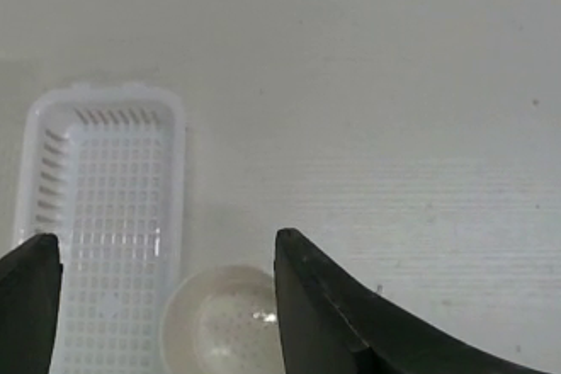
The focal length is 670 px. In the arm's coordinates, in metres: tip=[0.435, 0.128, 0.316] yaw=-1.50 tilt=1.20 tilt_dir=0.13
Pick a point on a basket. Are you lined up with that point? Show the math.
Basket: at (102, 308)
Spot straight below the gripper: (262, 332)
Error right in the image ~ -0.102 m
Error up in the image ~ 0.017 m
Image right, in the arm's axes = (cos(yaw), sin(yaw)) = (cos(-1.50), sin(-1.50)) = (0.071, -0.997)
Image up, in the arm's axes = (-sin(yaw), cos(yaw)) = (0.997, 0.071)
Move = error right * image right + error up * image up = -0.102 * (0.071, -0.997) + 0.017 * (0.997, 0.071) = (0.010, 0.103) m
Goal = tip + move = (0.435, 0.128) + (0.010, 0.103) = (0.445, 0.231) m
Length of the move = sqrt(0.010**2 + 0.103**2) = 0.103 m
Lined up (within 0.02 m)? 0.103 >= 0.02, so no
